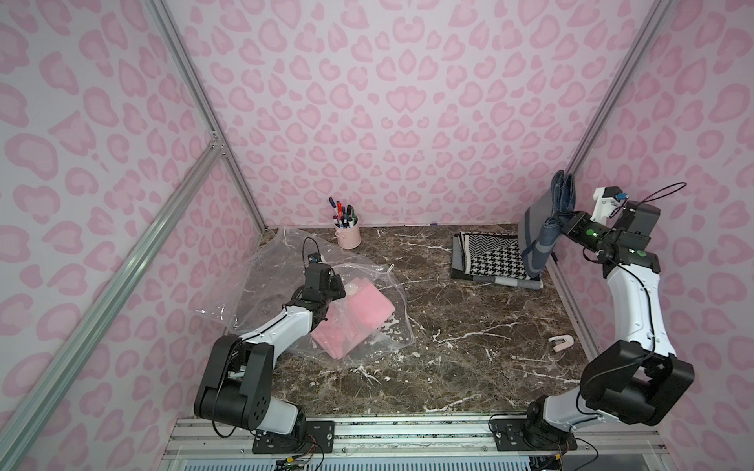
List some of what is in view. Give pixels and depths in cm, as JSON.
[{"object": "grey black checked blanket", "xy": [532, 284], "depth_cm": 100.8}, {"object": "pink metal pen cup", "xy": [350, 239], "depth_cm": 112.5}, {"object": "blue capped pen", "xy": [331, 201], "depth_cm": 109.0}, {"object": "white pink bag clip", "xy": [560, 342], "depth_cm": 88.7}]
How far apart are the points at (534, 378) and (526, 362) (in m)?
0.049
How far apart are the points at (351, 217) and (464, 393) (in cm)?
67.8
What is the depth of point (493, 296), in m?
1.020
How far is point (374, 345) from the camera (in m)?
0.897
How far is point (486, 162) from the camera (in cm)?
105.4
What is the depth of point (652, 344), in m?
0.432
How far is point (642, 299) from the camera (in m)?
0.485
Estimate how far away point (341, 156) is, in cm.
103.1
